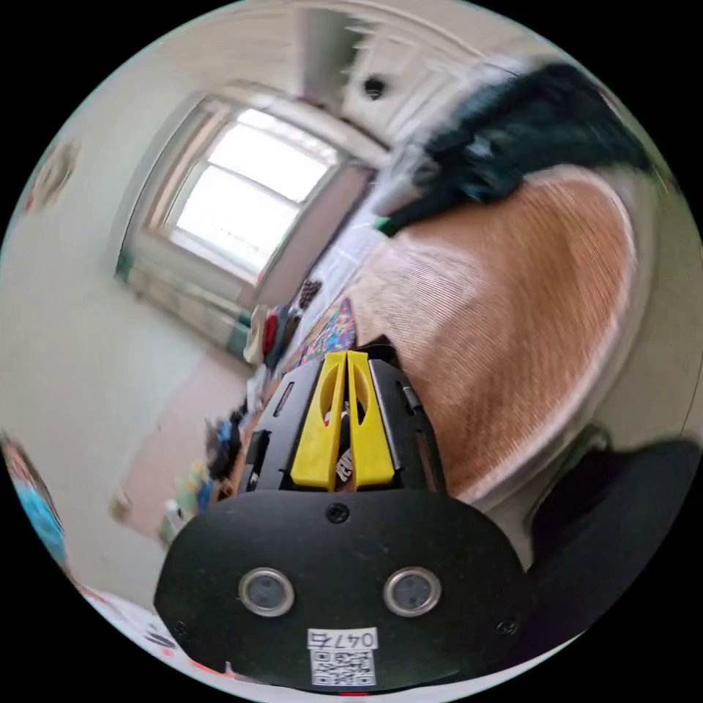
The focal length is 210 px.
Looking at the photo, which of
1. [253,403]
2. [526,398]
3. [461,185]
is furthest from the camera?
[253,403]

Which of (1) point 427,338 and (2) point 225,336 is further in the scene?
(2) point 225,336

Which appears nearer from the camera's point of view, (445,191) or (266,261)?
(445,191)

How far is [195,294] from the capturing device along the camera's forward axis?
2.247 m

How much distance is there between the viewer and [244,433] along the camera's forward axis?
122.7 centimetres

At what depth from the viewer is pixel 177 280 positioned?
2.175 metres

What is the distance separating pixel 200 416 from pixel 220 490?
1.396 metres

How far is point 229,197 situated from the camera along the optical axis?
206.2 cm

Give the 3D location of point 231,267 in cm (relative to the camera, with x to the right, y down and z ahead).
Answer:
(-170.0, -125.3, 243.0)

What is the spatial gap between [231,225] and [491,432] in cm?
346.0

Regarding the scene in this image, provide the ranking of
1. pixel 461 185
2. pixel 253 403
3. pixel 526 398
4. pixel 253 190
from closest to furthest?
pixel 526 398 → pixel 461 185 → pixel 253 403 → pixel 253 190

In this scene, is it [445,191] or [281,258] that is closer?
[445,191]

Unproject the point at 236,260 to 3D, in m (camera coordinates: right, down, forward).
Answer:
(-1.718, -1.430, 2.562)

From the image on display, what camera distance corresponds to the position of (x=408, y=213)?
0.459 m

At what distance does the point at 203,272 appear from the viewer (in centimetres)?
228.6

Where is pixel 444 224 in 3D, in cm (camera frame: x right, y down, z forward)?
(20.8, -30.3, 38.6)

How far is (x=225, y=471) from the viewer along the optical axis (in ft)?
3.281

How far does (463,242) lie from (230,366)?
300.4cm

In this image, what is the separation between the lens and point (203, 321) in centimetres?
236.9

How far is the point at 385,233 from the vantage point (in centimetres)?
60.6

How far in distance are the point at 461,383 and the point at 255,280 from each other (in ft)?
9.805

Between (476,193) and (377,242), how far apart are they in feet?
1.757

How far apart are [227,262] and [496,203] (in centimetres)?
318.6
